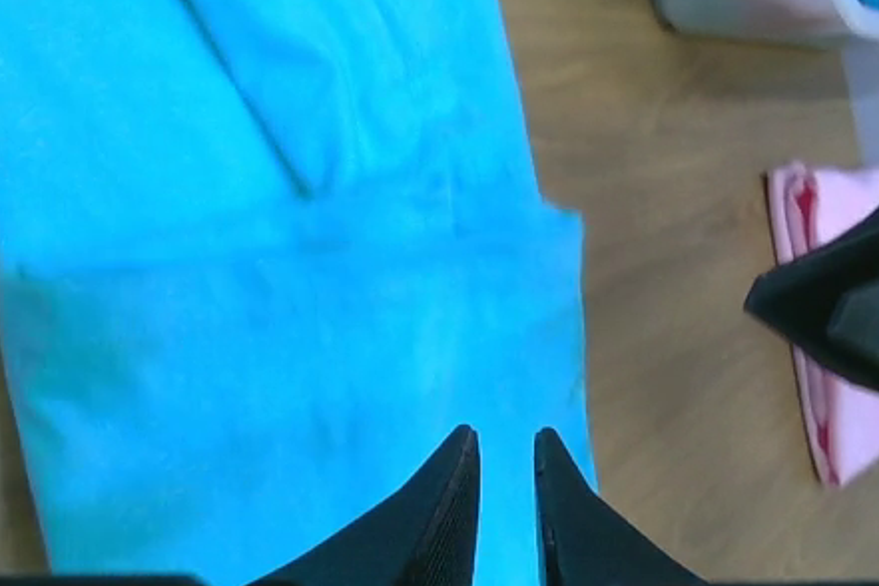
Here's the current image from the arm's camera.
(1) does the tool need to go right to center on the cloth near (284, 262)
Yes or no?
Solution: no
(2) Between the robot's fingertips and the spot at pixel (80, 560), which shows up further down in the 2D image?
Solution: the spot at pixel (80, 560)
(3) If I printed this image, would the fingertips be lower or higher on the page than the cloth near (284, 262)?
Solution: lower
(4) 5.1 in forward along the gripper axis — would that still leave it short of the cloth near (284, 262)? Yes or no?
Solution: no
